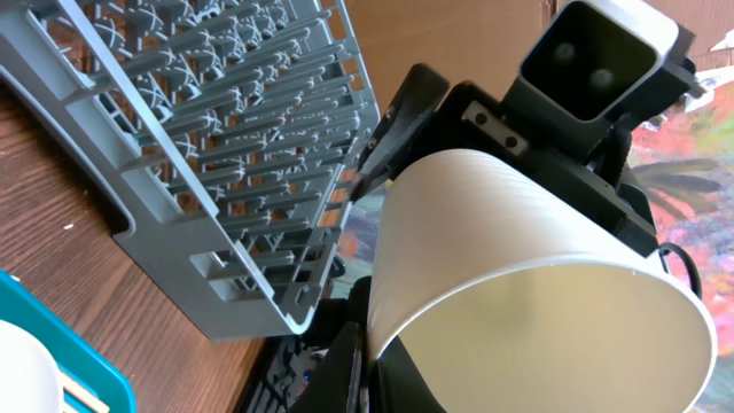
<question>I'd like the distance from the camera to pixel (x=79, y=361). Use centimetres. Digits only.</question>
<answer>25.8</answer>
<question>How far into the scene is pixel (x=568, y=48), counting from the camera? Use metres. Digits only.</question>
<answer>0.153</answer>
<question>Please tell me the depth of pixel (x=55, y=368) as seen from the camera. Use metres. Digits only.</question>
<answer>0.213</answer>
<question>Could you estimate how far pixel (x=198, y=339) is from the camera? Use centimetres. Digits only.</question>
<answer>37.3</answer>
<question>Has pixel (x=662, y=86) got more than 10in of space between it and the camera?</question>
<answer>No.</answer>
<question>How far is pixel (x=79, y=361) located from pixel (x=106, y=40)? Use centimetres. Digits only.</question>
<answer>25.1</answer>
